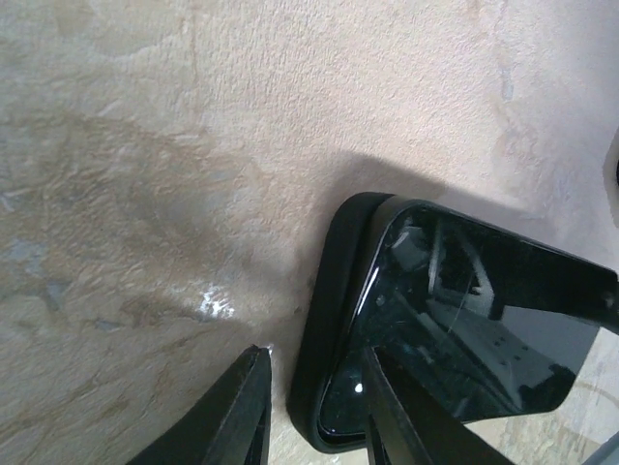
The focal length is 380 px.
<question>Which one is more distant from the lens: the spot at [34, 227] or the phone screen at [464, 329]? Answer in JSON.</question>
<answer>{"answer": "phone screen at [464, 329]"}</answer>
<question>Depth of the spot at [293, 292] from the viewer? (Unit: cm) Answer in JSON.</question>
<answer>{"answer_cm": 10.3}</answer>
<question>Estimate how far from the lens the spot at [130, 307] is. (Unit: cm) Answer in JSON.</question>
<answer>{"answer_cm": 7.9}</answer>
<question>Next, the distance between the spot at [130, 307] and the spot at [34, 227]. (Unit: cm) Answer in JSON.</question>
<answer>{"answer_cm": 2.3}</answer>
